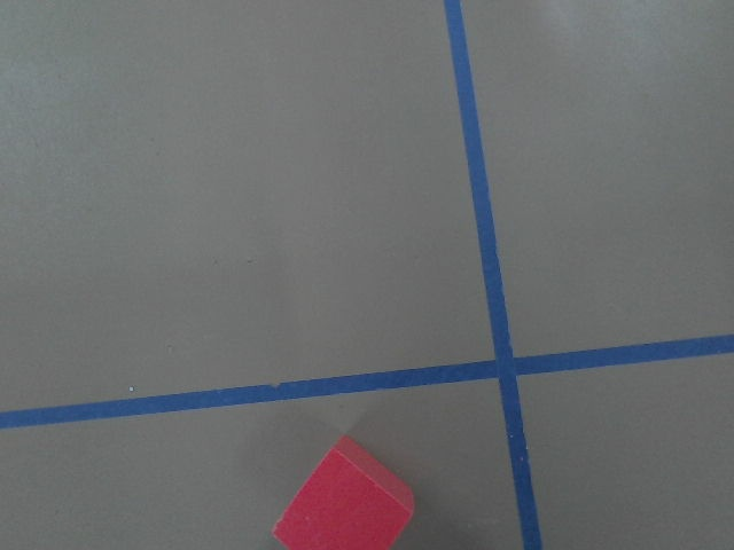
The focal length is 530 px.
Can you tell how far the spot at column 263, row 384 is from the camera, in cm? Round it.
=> 31 centimetres
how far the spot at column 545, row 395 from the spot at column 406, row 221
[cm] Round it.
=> 13 centimetres
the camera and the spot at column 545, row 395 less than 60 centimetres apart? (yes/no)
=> yes
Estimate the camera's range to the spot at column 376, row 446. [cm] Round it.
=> 30 centimetres
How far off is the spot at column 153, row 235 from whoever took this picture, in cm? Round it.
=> 33 centimetres
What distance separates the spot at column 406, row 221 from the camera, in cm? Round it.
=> 32 centimetres
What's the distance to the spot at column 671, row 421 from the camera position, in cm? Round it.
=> 29 centimetres
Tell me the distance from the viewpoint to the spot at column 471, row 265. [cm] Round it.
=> 31 centimetres
